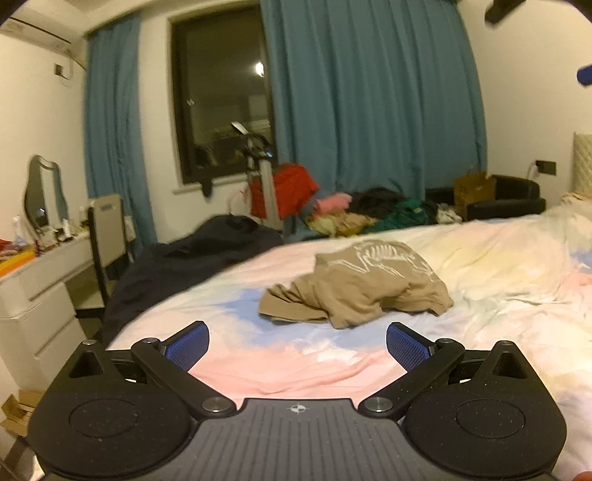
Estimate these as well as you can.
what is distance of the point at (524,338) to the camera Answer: Looking through the camera, the point at (524,338) is about 328 millimetres away.
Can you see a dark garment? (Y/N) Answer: Y
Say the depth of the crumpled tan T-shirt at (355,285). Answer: Relative to the camera, the crumpled tan T-shirt at (355,285) sits at a depth of 476 millimetres.
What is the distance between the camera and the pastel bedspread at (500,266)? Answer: The range from the camera to the pastel bedspread at (500,266) is 576 millimetres.
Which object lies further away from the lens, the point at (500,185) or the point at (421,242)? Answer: Of the point at (500,185) and the point at (421,242), the one with the larger depth is the point at (500,185).
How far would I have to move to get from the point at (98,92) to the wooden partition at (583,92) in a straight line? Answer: I can't spot any wooden partition.
